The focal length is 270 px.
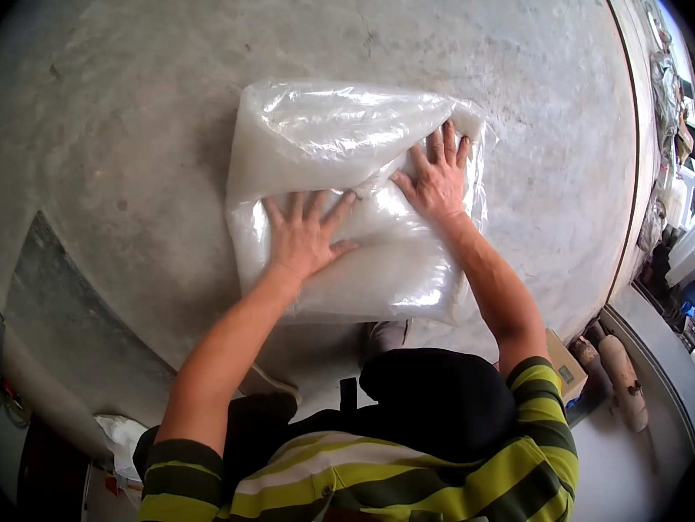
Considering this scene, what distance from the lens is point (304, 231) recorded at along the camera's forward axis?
1.363 feet

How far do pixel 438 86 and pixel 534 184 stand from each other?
335mm

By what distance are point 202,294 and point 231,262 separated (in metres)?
0.104

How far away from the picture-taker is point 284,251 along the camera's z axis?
1.389ft

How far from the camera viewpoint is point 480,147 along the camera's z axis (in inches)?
16.53

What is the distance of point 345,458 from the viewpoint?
0.716 feet

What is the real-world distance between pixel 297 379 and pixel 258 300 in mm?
426

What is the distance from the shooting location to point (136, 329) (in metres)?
0.490

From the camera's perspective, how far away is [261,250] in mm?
431

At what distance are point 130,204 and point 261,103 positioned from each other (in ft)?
1.055

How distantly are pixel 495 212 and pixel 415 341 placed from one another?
0.378 metres

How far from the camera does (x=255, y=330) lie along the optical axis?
34.2 cm

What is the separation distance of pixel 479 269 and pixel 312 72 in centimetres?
39.2

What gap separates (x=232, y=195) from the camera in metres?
0.363

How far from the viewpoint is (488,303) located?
14.69 inches

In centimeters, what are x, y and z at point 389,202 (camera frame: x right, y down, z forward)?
(6.8, -9.4, 41.8)

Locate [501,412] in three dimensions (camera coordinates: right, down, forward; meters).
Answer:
(0.171, 0.167, 0.222)

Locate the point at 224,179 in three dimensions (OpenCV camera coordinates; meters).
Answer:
(-0.197, -0.131, 0.379)
